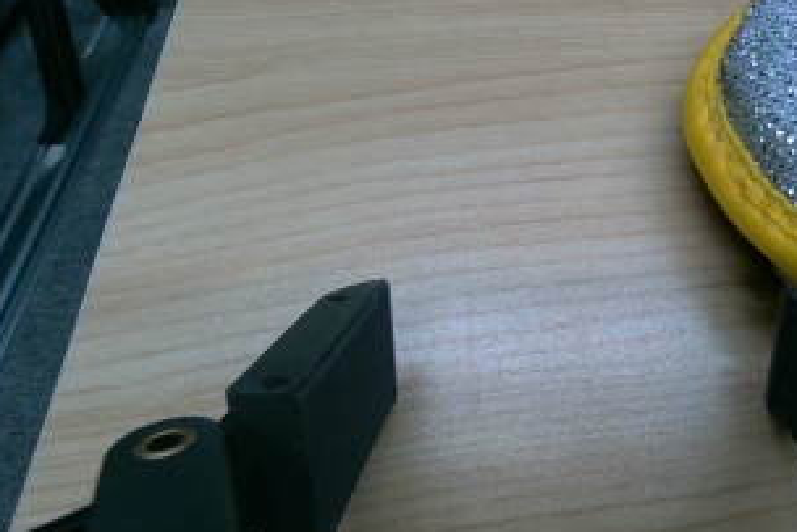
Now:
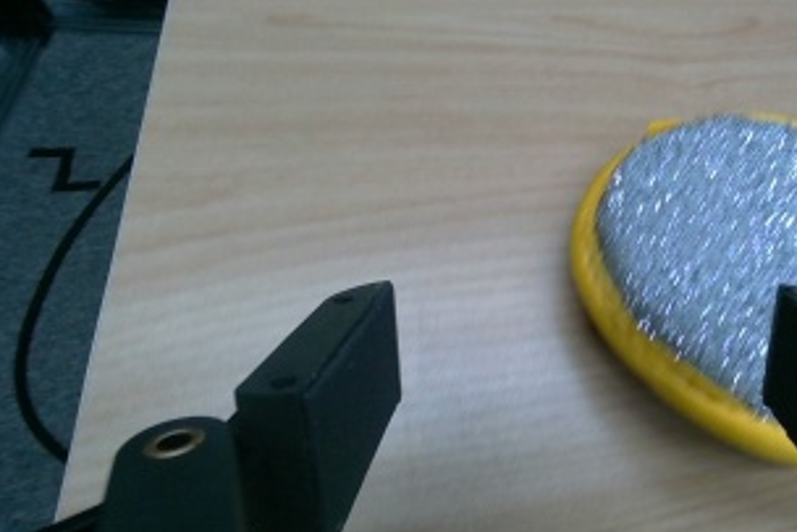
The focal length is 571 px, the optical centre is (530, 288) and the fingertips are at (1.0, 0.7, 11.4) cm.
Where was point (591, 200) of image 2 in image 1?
[711, 65]
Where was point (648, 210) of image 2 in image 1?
out of view
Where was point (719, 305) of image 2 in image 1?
out of view
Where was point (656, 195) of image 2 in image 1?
out of view
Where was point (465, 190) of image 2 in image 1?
[550, 62]
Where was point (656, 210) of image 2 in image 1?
out of view
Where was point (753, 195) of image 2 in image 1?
out of view
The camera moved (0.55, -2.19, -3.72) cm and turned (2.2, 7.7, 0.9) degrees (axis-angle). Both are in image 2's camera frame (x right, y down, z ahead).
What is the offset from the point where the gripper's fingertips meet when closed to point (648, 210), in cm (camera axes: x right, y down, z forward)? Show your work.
In image 1: out of view, so can't triangulate
Estimated depth ≈ 16.1 cm
Right of the camera = (x - centre x) * depth / focal length = (648 - 530) * 16.1 / 571 = 3.3 cm
Down from the camera = (y - centre y) * depth / focal length = (210 - 288) * 16.1 / 571 = -2.2 cm
Offset = (right, down, depth) - fingertips = (3.3, -2.2, 16.1) - (1.0, 0.7, 11.4) = (2.3, -2.9, 4.7) cm
Between the fingers? no
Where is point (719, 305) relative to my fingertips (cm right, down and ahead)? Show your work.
In image 1: out of view, so can't triangulate
Estimated depth ≈ 14.8 cm
Right of the camera = (x - centre x) * depth / focal length = (719 - 530) * 14.8 / 571 = 4.9 cm
Down from the camera = (y - centre y) * depth / focal length = (305 - 288) * 14.8 / 571 = 0.4 cm
Offset = (right, down, depth) - fingertips = (4.9, 0.4, 14.8) - (1.0, 0.7, 11.4) = (3.9, -0.3, 3.4) cm
Between the fingers? no
